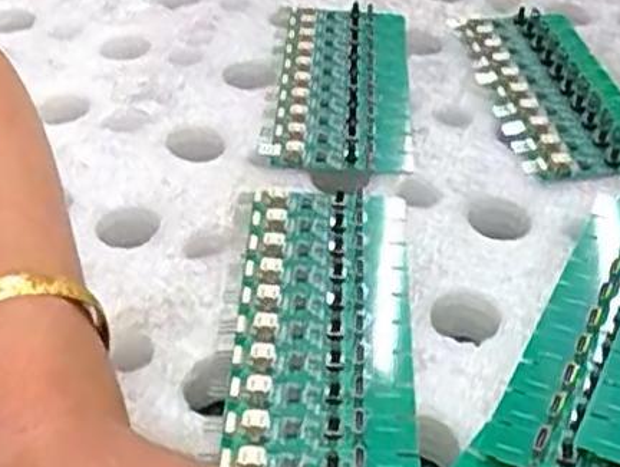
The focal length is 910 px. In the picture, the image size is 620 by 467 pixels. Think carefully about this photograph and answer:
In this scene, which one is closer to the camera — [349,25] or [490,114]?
[490,114]

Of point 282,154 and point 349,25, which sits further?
point 349,25

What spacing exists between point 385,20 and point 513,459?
0.276 m

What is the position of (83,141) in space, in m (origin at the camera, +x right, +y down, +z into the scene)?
(-0.101, -0.041, 0.413)

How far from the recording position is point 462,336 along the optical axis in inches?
12.97

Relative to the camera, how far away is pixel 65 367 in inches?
9.66

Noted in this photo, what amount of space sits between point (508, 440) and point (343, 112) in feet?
0.634

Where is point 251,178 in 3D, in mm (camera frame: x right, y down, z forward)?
(-25, -23, 390)

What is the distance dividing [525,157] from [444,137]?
0.128 feet

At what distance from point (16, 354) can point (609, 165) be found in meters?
0.269

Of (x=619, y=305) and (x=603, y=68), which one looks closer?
(x=619, y=305)

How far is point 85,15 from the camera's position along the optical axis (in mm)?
505

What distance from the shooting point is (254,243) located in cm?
35.8

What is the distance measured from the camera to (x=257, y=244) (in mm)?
357

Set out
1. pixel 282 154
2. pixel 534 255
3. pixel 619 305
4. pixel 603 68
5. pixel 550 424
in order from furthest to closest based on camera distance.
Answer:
pixel 603 68 → pixel 282 154 → pixel 534 255 → pixel 619 305 → pixel 550 424

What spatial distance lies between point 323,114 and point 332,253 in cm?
9.7

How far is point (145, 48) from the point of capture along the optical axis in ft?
1.578

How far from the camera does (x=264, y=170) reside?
0.396m

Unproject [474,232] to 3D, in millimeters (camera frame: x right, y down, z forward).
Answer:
(67, -1, 370)

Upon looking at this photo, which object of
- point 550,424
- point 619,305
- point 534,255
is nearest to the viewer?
point 550,424

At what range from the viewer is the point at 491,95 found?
0.437 m

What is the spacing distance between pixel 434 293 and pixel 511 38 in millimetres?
191

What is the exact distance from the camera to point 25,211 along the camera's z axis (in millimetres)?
285
